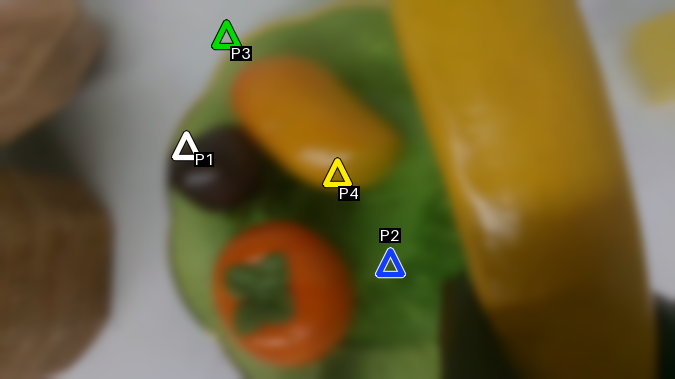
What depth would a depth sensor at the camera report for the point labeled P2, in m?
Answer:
0.31
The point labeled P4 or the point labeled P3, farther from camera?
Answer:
point labeled P3
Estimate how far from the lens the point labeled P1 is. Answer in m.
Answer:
0.31
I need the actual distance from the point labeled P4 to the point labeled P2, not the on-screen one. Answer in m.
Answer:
0.07
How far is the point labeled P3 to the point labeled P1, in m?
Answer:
0.13
